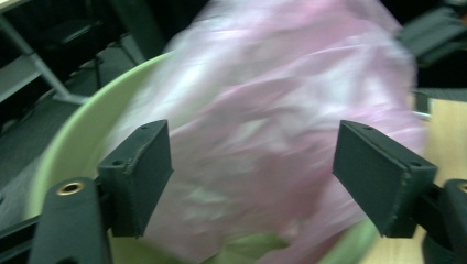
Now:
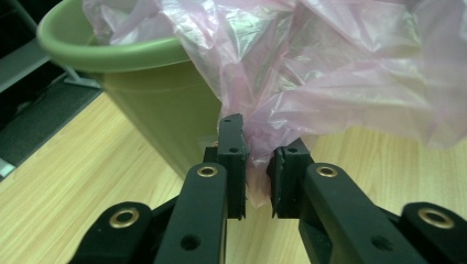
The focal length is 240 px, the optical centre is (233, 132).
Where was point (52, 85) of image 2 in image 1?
[39, 101]
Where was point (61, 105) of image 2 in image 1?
[49, 123]
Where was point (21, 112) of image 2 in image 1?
[7, 131]
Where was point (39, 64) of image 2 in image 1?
[26, 82]
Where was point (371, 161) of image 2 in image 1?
out of view
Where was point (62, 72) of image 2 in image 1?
[50, 87]
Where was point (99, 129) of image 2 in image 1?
hidden
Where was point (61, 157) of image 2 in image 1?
hidden
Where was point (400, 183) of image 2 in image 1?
out of view
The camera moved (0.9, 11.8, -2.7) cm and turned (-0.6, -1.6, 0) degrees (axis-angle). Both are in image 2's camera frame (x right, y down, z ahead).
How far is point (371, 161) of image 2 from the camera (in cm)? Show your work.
Match in image 1: out of view, so can't triangulate
Depth by eye ≈ 26.6 cm
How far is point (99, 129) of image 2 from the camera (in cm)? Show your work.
Match in image 1: hidden, so can't triangulate
Depth by eye ≈ 39.4 cm
